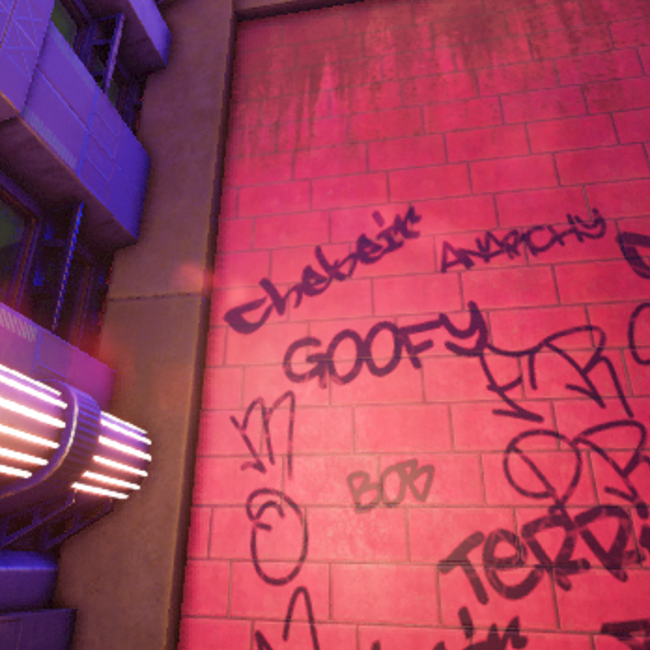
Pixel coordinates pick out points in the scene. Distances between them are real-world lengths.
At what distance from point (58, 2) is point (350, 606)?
766 centimetres

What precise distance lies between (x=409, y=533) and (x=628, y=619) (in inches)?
75.2

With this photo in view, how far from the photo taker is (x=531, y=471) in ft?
19.8

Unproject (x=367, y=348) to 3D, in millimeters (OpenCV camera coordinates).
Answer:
(452, 221, 6760)

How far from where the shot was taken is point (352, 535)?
6125mm

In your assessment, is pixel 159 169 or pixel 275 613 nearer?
pixel 275 613

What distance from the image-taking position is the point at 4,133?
5336 mm

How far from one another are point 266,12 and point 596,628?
347 inches

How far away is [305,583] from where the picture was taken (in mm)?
6047

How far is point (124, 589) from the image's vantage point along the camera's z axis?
6.01 m

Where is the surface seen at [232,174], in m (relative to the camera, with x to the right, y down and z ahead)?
(-1.28, -2.09, 7.97)

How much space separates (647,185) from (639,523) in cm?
364

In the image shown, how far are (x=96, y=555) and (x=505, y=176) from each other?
617 cm

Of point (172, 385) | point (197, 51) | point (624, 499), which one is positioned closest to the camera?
point (624, 499)

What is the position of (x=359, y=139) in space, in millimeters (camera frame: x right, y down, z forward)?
(448, -2517, 7795)

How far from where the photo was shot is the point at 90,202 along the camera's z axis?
21.4 ft

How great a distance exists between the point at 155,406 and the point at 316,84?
4.95 m

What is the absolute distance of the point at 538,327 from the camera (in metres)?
6.50

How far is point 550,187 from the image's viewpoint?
7049 mm

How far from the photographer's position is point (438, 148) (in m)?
7.52

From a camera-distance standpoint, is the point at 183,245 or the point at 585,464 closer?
the point at 585,464

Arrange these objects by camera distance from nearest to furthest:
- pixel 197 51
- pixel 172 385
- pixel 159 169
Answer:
pixel 172 385
pixel 159 169
pixel 197 51
